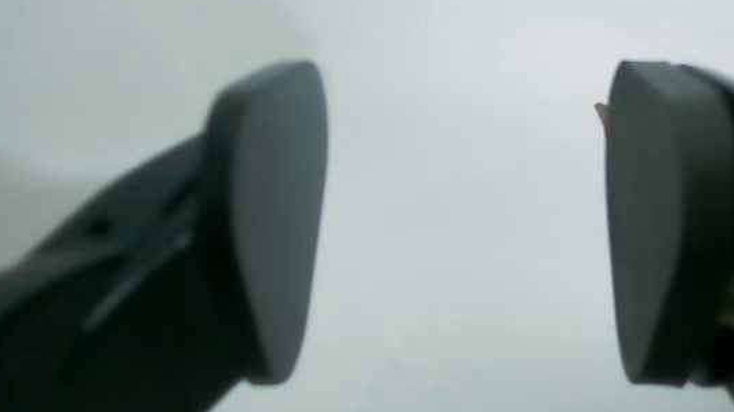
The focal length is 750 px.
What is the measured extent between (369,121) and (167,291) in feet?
0.28

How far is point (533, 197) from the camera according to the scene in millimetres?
166

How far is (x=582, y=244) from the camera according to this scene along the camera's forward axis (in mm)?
168

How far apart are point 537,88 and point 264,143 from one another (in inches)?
3.54

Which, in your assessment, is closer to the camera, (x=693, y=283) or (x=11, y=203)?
(x=693, y=283)

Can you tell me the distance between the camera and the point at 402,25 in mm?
161

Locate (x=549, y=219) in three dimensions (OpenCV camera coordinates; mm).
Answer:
(42, 3, 167)

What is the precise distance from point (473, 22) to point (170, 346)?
107mm

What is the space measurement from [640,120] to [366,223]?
0.260 ft

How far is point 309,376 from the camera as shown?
0.520 ft

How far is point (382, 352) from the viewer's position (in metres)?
0.16

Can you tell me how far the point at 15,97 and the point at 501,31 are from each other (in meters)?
0.10

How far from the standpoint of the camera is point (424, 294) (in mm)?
162

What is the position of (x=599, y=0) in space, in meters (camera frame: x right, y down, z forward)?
(0.055, -0.049, 0.169)

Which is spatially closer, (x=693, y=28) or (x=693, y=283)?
(x=693, y=283)

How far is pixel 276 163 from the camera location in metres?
0.10

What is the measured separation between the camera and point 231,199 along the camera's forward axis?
8.4 cm

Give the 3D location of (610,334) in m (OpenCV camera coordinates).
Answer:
(0.057, 0.030, 0.169)

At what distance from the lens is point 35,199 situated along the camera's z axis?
0.15 metres
